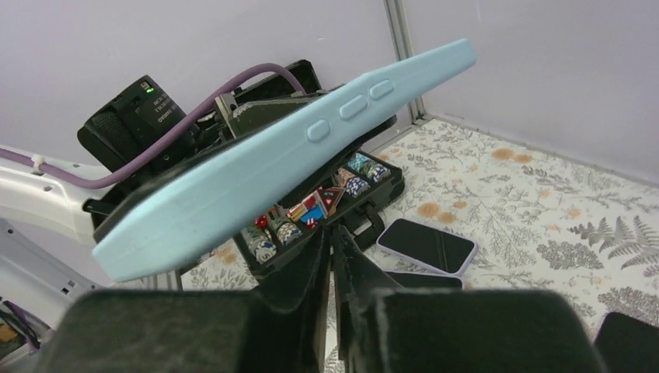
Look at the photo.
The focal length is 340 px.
the phone case near column 385, row 249 less than 20 cm from the end effector fingertips
Return a boolean.
Answer:
False
the slim black phone near column 437, row 250 less than 70 cm from the end effector fingertips
Return a boolean.
Answer:
True
the dark phone near column 614, row 339 less than 5.1 cm from the end effector fingertips
Return a boolean.
Answer:
False
